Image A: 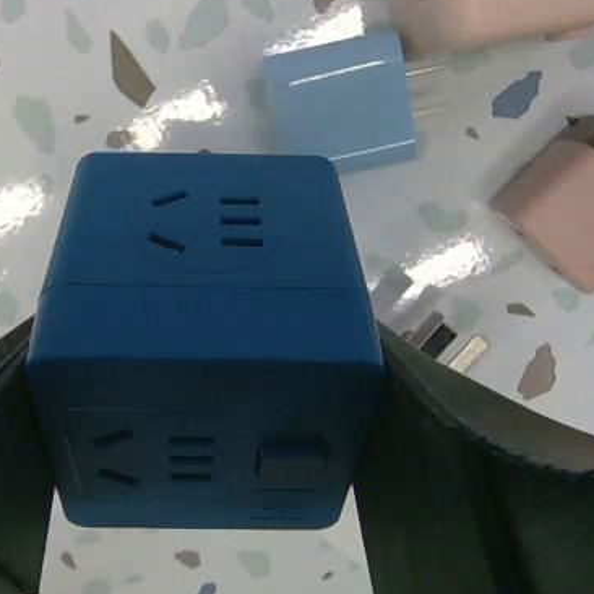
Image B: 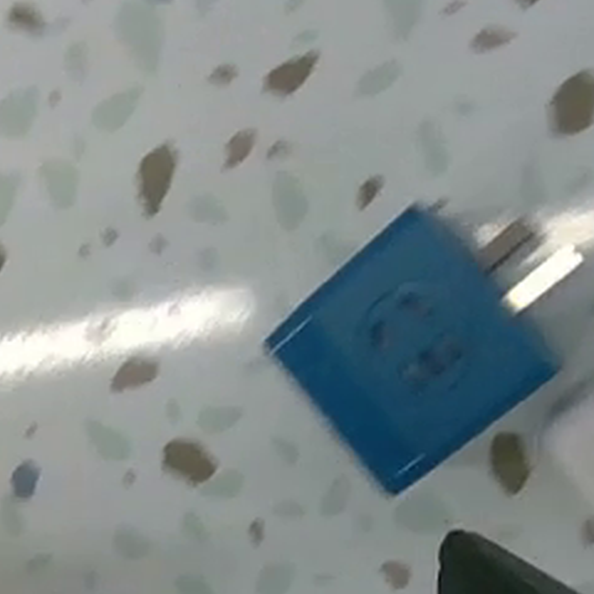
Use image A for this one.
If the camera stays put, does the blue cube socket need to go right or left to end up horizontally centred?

Right.

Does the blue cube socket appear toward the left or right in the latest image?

Right.

